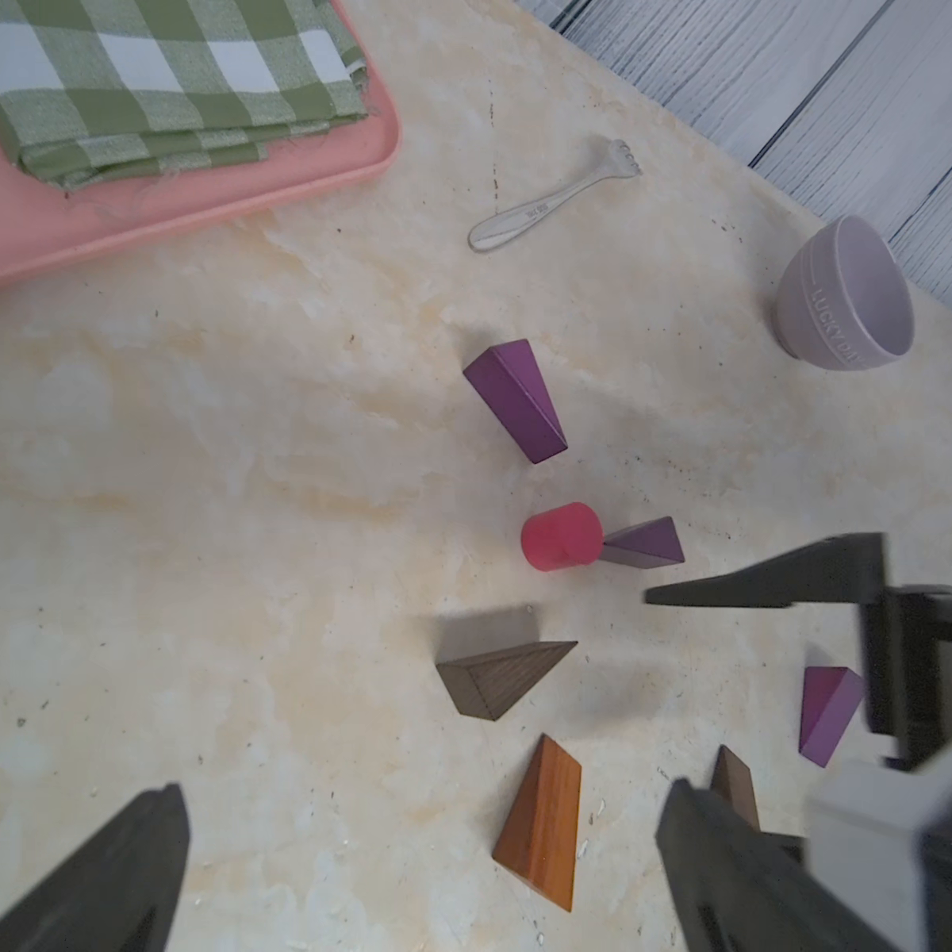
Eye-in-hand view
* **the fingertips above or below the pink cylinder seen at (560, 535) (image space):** Below.
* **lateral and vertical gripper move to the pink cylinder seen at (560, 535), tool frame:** Right 7.4 centimetres; down 4.3 centimetres.
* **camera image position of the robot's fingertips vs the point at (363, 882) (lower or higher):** Higher.
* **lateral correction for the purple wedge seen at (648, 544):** Right.
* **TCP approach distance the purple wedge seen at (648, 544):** 18.8 centimetres.
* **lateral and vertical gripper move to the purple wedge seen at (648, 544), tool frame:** Right 13.1 centimetres; down 6.2 centimetres.
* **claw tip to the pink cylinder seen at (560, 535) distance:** 18.6 centimetres.
